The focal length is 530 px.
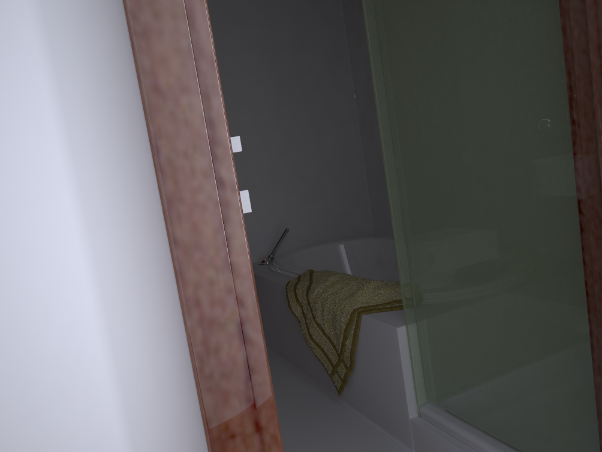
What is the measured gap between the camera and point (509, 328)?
140 cm

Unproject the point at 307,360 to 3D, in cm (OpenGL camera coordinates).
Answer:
(3, -66, -259)

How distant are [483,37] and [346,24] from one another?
2.50m

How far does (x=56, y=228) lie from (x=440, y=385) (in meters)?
1.48

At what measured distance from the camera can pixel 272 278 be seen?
2877 mm

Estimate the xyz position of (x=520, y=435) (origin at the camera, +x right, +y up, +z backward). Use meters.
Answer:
(0.59, -0.57, -1.44)

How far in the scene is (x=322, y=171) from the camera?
3623 mm

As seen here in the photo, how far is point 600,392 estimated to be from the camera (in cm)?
107

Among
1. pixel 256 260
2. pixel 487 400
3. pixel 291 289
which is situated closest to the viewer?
pixel 487 400

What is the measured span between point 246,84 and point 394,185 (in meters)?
1.92

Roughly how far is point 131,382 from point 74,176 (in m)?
0.23

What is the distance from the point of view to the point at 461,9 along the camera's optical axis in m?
1.34

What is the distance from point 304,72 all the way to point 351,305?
199 cm

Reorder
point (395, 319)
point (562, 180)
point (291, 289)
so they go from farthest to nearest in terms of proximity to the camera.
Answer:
point (291, 289) → point (395, 319) → point (562, 180)

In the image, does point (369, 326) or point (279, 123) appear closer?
point (369, 326)

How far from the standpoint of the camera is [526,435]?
1.42 metres

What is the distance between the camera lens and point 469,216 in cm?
146

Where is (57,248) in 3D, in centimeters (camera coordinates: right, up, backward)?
(-25, -2, -54)

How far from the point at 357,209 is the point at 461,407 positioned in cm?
221

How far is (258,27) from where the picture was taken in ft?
11.1

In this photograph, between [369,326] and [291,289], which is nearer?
[369,326]

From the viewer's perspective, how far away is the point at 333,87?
3.62 meters

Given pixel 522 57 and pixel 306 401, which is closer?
pixel 522 57
